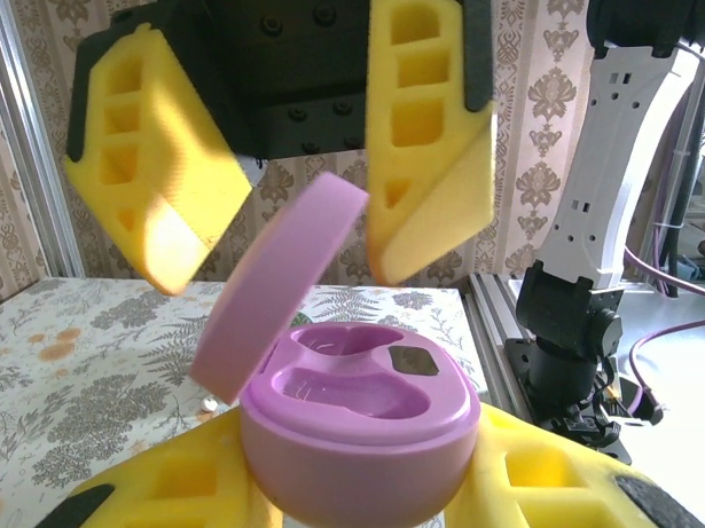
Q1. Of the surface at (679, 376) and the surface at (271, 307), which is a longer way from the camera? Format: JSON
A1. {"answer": "surface at (679, 376)"}

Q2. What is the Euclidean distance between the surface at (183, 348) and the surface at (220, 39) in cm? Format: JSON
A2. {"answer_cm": 50.4}

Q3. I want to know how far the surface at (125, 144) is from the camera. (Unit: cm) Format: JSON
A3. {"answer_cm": 10.6}

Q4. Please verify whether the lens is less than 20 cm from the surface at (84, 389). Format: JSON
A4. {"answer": false}

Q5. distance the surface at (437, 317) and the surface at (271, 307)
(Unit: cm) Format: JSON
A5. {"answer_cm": 58.7}

